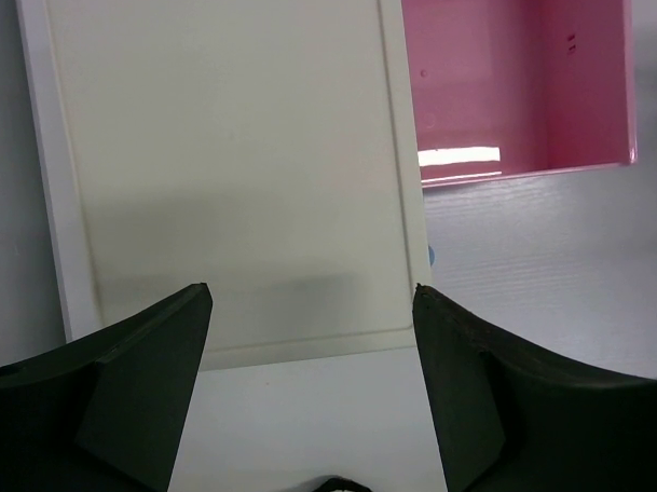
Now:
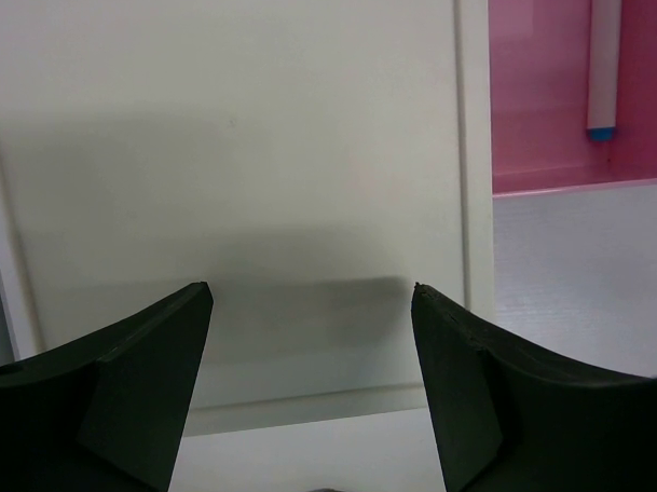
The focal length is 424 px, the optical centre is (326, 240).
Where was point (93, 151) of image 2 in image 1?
[138, 160]
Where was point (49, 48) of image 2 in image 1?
[112, 93]
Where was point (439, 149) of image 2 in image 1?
[379, 150]
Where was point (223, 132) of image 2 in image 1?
[225, 144]
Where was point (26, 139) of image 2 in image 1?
[95, 153]
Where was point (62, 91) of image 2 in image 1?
[119, 120]
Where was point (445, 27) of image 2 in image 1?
[377, 65]
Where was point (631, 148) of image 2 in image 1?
[563, 153]
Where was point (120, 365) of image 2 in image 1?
on the gripper
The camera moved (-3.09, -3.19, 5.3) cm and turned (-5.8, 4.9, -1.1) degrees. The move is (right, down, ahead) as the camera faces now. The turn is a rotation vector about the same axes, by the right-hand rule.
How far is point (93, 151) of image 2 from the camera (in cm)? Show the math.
Match in image 1: (138, 160)
Lens distortion: small
Corrected for the turn = (138, 160) rotated by (5.8, -4.9, 1.1) degrees = (89, 106)
Shift in y = 106 − 151 = -45 px
Pixels from centre = 106 − 240 = -134 px
Depth = (focal length × move down − pixels from centre × move ahead) / shift = (424 × (-3.19) − (-134) × 5.3) / (-45) = (-1352.56 − (-710.2)) / (-45) = -642.36 / (-45) = 14.3 cm
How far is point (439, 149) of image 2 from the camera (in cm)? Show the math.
Match in image 1: (379, 150)
Lens distortion: small
Corrected for the turn = (379, 150) rotated by (5.8, -4.9, 1.1) degrees = (346, 106)
Shift in x = 346 − 439 = -93 px
Pixels from centre = 346 − 326 = 20 px
Depth = (focal length × move right − pixels from centre × move ahead) / shift = (424 × (-3.09) − 20 × 5.3) / (-93) = (-1310.16 − 106) / (-93) = -1416.16 / (-93) = 15.2 cm
